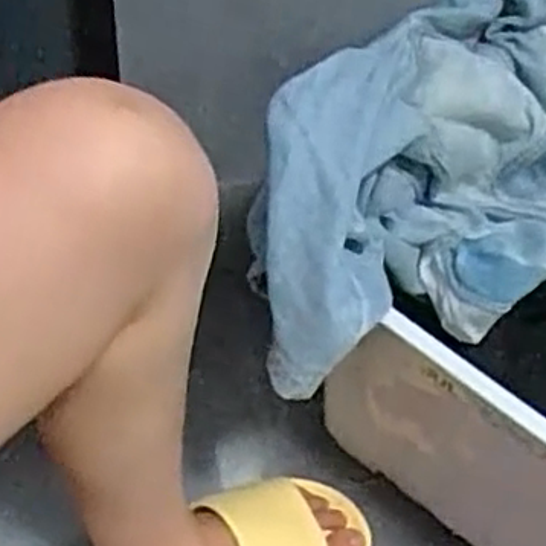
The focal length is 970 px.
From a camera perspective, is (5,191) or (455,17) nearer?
(5,191)

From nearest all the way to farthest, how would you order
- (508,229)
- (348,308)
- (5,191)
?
(5,191) → (348,308) → (508,229)

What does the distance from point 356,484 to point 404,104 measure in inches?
14.12

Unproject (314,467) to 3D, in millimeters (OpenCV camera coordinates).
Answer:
(37, 169, 836)

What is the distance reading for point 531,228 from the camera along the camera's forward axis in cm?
67.9

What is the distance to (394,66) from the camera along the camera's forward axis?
24.20 inches

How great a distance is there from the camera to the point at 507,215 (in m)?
0.695

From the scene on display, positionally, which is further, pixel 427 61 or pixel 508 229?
pixel 508 229

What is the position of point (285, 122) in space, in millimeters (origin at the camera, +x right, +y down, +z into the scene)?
(8, -89, 578)

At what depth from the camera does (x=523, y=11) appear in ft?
2.375

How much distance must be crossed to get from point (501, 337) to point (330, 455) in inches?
7.46

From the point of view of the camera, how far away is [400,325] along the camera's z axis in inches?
23.49

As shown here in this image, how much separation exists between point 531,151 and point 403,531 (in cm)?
33.8

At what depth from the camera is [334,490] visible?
810 mm

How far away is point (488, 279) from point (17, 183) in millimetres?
353

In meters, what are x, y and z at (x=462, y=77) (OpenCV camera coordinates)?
(0.126, -0.130, 0.648)

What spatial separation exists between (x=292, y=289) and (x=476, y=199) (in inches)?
7.94

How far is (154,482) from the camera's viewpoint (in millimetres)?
607

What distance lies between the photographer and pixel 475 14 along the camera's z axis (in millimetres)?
725

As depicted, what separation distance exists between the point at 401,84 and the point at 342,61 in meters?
0.040

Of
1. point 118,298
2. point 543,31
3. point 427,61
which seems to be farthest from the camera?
point 543,31

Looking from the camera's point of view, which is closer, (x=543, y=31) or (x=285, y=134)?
(x=285, y=134)

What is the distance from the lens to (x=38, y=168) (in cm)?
40.5
